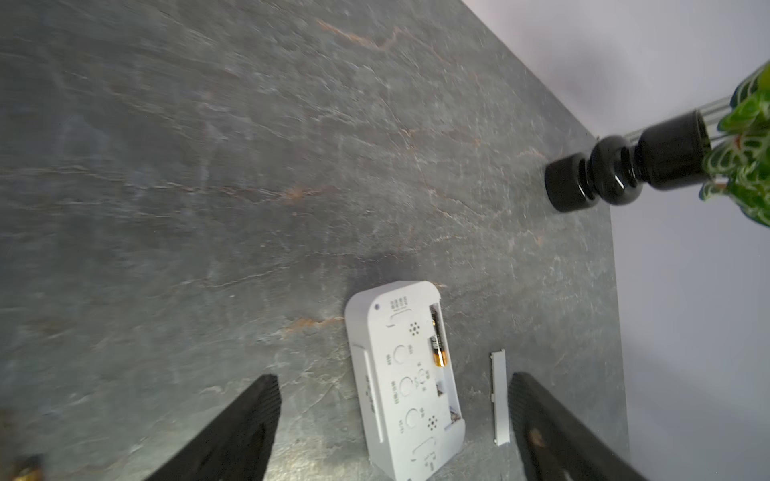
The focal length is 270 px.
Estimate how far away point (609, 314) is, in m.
0.541
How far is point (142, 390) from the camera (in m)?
0.161
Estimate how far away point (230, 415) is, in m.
0.073
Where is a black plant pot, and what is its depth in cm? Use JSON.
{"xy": [664, 161], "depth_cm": 35.1}
